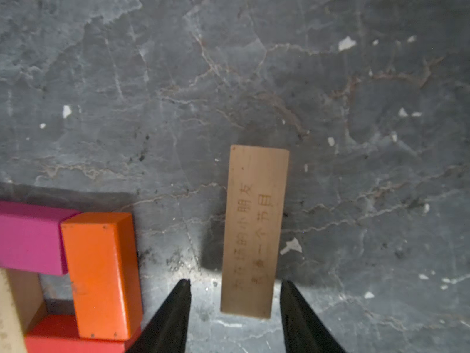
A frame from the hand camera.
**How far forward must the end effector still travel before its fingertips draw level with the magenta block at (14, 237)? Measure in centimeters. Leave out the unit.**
1.2

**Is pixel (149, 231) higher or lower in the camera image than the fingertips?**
higher

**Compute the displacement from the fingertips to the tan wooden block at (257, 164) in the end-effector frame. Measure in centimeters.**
0.7 to the right, then 5.5 up, then 1.3 forward

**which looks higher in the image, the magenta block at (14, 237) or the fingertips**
the magenta block at (14, 237)

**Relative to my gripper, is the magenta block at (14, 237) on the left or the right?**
left

